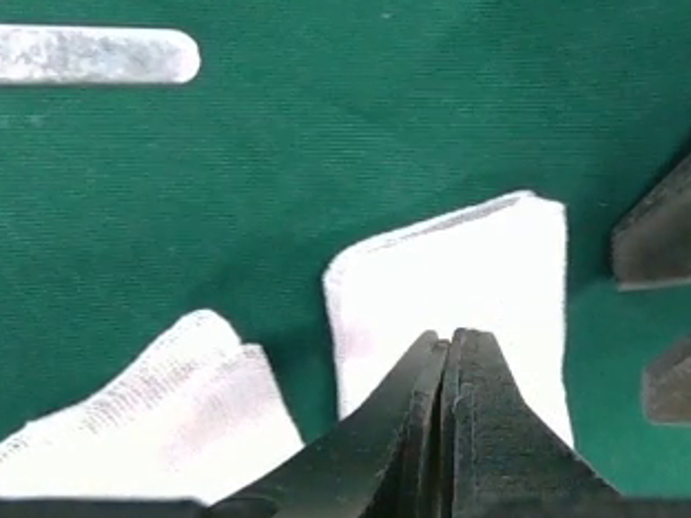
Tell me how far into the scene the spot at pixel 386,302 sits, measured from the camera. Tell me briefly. Roughly 169mm.
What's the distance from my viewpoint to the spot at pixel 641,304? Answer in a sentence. It's roughly 195mm from the lens.
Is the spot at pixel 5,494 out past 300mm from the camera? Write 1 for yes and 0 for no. 0
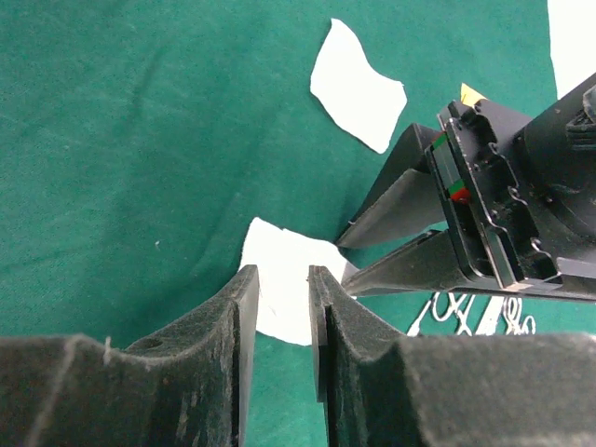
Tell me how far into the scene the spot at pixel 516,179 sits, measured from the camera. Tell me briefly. Roughly 131mm.
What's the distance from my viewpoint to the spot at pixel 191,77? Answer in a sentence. It's roughly 157mm from the lens.
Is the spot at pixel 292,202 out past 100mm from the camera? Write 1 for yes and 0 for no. 1
